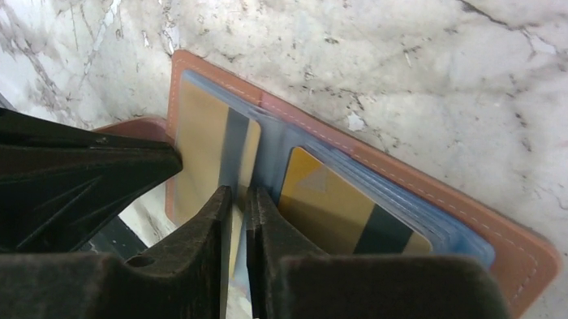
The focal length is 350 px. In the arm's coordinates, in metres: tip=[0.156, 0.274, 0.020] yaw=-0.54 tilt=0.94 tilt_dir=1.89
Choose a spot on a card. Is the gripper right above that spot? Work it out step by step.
Card: at (331, 212)
Going straight down, the gripper lands at: (256, 186)
Gap right in the image: about 0.041 m
Gap up in the image: about 0.005 m (measured parallel to the ground, though from here the point appears below the landing spot)
Image right, in the arm's axes = (cos(yaw), sin(yaw)) = (cos(-0.54), sin(-0.54)) = (0.858, -0.514)
Image up, in the arm's axes = (-sin(yaw), cos(yaw)) = (0.514, 0.858)
Move = gap right * image right + gap up * image up = 0.041 * (0.858, -0.514) + 0.005 * (0.514, 0.858) = (0.038, -0.017) m
Goal = tip + move = (0.156, 0.274) + (0.038, -0.017) = (0.194, 0.257) m
Distance to move = sqrt(0.038^2 + (-0.017)^2) = 0.042 m
Lined up (within 0.02 m)? 0.042 >= 0.02, so no
